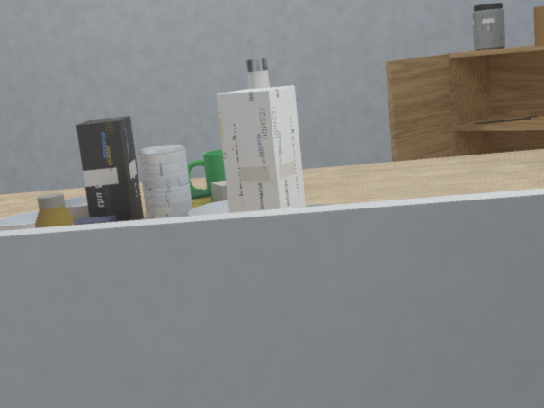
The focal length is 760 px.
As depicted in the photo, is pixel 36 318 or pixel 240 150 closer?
pixel 36 318

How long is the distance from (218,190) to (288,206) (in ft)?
1.055

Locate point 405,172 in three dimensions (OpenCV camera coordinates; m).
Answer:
(0.247, -0.057, 1.395)

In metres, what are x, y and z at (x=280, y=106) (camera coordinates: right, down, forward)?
(0.010, -0.113, 0.877)

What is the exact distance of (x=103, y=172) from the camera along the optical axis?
110.0 cm

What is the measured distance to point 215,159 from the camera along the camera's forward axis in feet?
4.063

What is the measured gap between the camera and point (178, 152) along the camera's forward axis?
1048 mm

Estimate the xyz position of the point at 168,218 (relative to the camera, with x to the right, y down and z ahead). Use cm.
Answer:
(-7.4, 1.1, 54.1)

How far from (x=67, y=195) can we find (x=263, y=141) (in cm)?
77.6

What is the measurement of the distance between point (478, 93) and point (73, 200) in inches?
54.05

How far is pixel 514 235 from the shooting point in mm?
505

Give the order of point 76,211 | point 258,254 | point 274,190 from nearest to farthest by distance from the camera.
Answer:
point 258,254, point 274,190, point 76,211

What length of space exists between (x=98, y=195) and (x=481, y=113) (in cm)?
146.2

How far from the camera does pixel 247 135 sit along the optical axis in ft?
2.882

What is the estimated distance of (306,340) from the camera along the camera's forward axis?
532 mm

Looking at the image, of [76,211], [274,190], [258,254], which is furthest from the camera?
[76,211]

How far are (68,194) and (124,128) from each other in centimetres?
47.1

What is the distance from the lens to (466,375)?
527 mm

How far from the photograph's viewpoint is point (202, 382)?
0.546 m

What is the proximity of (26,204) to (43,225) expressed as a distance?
2.105ft

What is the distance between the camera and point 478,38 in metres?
2.093

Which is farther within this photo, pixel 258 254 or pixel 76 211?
pixel 76 211

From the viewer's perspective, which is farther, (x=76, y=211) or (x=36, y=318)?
(x=76, y=211)
